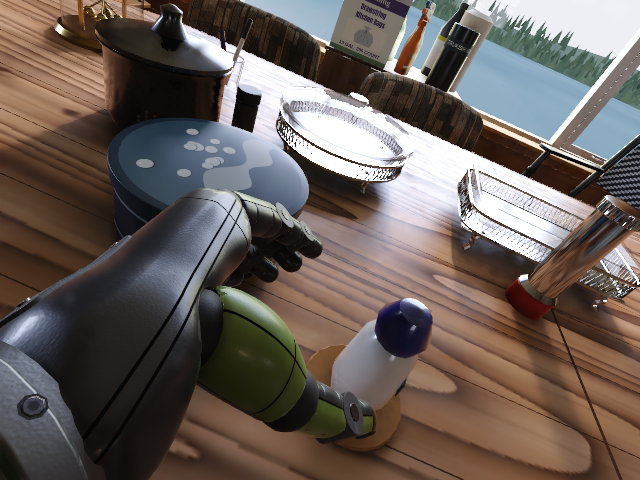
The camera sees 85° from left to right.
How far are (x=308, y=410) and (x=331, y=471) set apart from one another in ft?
0.550

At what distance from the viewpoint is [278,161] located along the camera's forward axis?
396 millimetres

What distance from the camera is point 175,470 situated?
21.6 cm

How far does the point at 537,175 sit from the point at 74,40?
2563 mm

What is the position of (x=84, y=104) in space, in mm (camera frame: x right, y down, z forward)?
(-331, -190, 488)

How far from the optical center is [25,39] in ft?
1.881

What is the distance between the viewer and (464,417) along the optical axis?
12.39 inches

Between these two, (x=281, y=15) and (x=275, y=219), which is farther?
(x=281, y=15)

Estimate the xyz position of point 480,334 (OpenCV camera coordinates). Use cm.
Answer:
(18.8, 11.1, 40.6)

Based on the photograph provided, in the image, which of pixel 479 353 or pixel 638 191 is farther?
pixel 638 191

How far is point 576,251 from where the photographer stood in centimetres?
40.7

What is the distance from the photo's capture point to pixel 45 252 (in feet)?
0.975

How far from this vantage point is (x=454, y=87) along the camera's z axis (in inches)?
67.77

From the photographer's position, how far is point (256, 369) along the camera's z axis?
9.8cm

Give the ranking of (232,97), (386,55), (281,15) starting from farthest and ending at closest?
(281,15), (386,55), (232,97)

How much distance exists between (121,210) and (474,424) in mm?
369

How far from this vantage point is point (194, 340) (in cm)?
8.4

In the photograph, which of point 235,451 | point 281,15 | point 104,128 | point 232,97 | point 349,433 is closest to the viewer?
point 349,433

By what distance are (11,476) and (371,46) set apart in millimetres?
1764

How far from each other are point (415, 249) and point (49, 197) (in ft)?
1.428

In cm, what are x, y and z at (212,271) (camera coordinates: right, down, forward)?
(-3.2, 0.9, 10.3)

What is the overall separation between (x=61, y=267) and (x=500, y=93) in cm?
1536.2

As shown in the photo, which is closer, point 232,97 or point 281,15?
point 232,97
